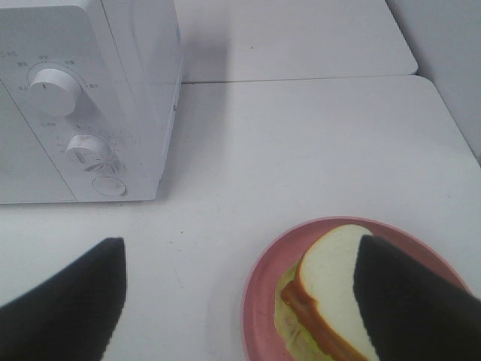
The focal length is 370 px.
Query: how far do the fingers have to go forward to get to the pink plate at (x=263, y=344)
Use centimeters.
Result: Approx. 15.5 centimeters
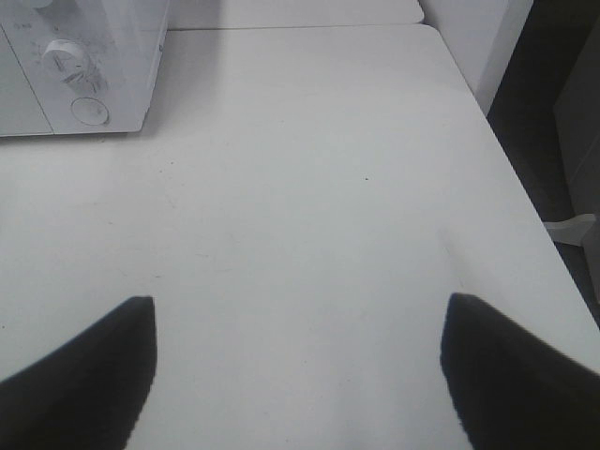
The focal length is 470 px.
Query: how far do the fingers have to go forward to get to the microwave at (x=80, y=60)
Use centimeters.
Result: Approx. 35.1 centimeters
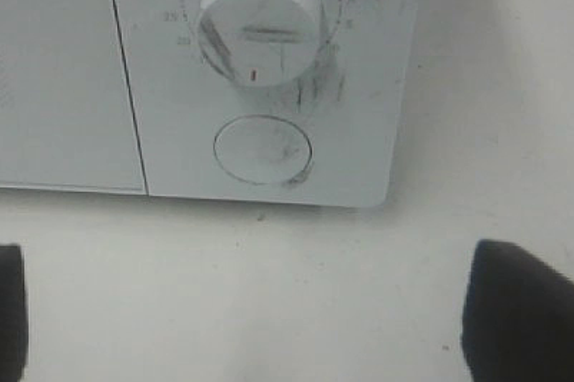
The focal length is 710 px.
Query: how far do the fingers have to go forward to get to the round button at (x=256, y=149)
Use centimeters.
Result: Approx. 13.8 centimeters
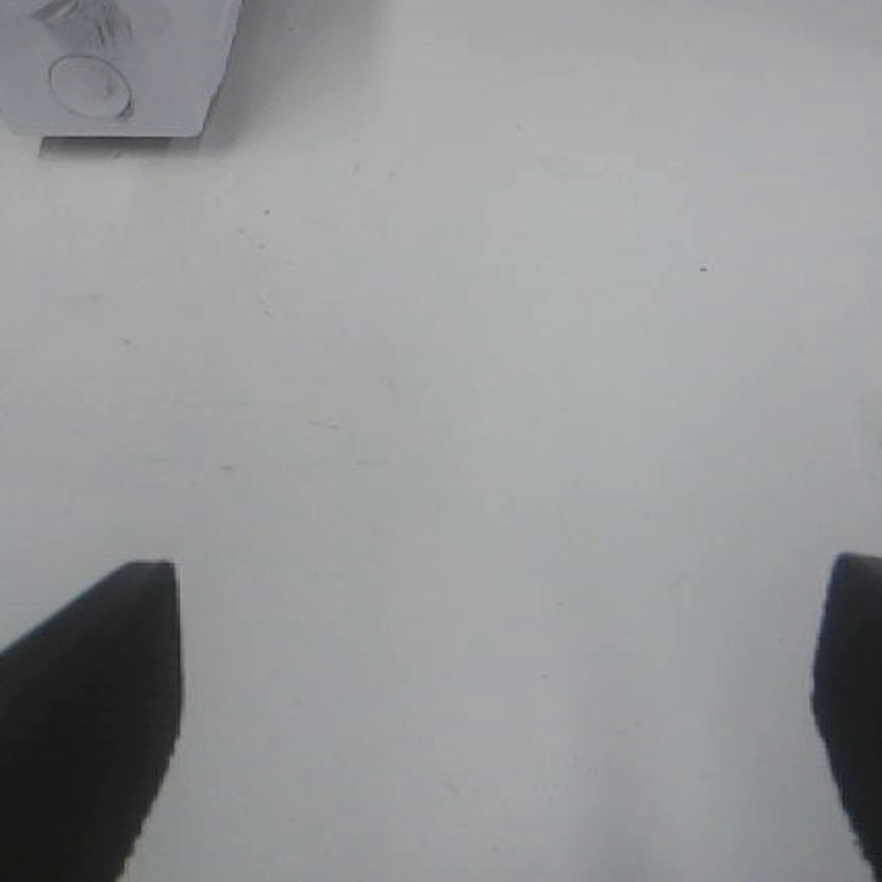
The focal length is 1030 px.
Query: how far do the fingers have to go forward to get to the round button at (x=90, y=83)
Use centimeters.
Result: Approx. 39.2 centimeters
